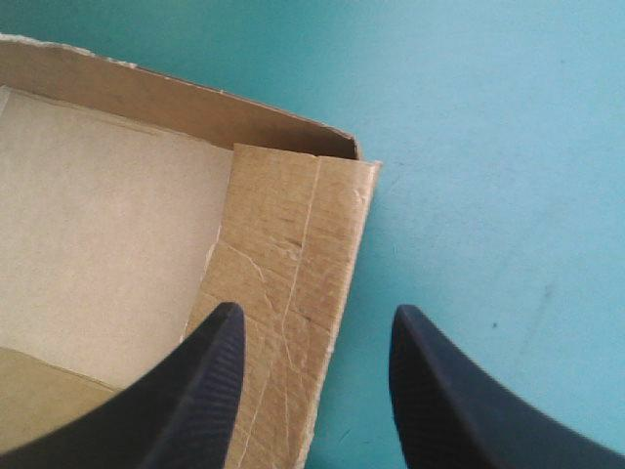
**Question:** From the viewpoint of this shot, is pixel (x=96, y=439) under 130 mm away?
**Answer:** Yes

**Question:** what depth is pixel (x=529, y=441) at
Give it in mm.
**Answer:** Maybe 66 mm.

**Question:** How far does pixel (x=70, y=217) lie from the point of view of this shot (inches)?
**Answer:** It's roughly 13.1 in from the lens.

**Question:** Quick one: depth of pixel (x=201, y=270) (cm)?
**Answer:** Estimated at 31.8 cm.

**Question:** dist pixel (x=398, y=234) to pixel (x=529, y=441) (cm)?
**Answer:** I get 24.7 cm.

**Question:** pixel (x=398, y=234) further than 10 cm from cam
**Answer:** Yes

